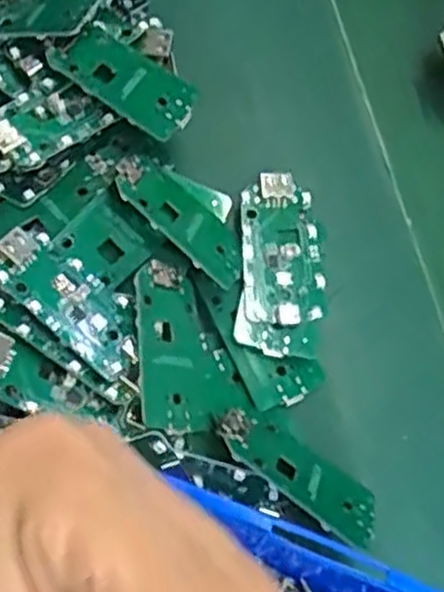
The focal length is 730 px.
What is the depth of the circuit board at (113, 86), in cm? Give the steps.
Opposite edges: (70, 42), (187, 123)
Actual span ≈ 5.7 cm
Apparent span = √((187 − 70)² + (123 − 42)²) = 142 px
Depth = focal length × actual span ÷ apparent span = 730 × 5.7 ÷ 142 = 29.3 cm
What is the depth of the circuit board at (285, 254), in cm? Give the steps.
Opposite edges: (288, 172), (277, 358)
Actual span ≈ 7.4 cm
Apparent span = √((288 − 277)² + (358 − 172)²) = 186 px
Depth = focal length × actual span ÷ apparent span = 730 × 7.4 ÷ 186 = 29.0 cm
